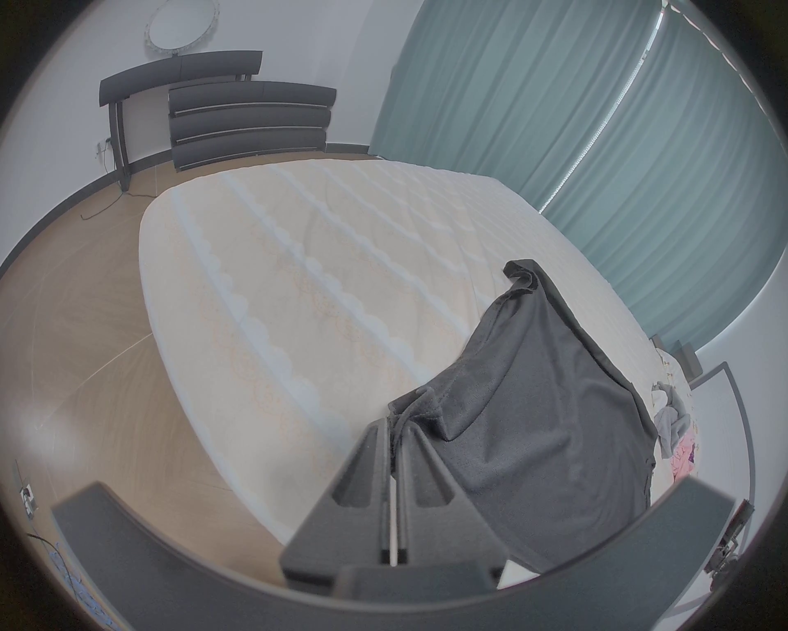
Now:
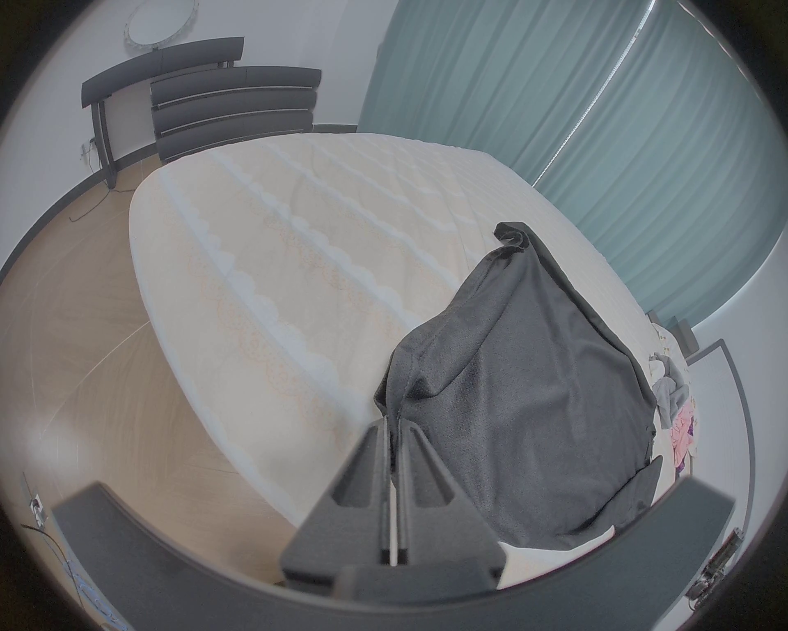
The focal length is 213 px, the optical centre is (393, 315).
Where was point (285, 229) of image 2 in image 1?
[298, 272]
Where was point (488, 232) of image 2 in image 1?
[497, 270]
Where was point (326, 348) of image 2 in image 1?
[339, 403]
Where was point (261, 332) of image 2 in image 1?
[275, 386]
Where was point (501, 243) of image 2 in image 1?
[510, 282]
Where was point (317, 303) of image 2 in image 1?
[331, 356]
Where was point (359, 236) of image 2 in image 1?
[372, 281]
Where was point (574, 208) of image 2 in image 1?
[581, 233]
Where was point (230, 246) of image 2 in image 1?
[242, 288]
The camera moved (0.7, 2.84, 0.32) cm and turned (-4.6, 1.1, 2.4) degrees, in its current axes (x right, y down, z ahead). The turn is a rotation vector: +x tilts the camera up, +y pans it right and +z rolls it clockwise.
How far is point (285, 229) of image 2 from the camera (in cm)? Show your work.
Same point in image 1: (298, 272)
Lens distortion: too large to triangulate
Depth ≈ 17.1 cm
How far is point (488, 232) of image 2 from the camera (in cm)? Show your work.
Same point in image 1: (497, 270)
Lens distortion: too large to triangulate
Depth ≈ 30.8 cm
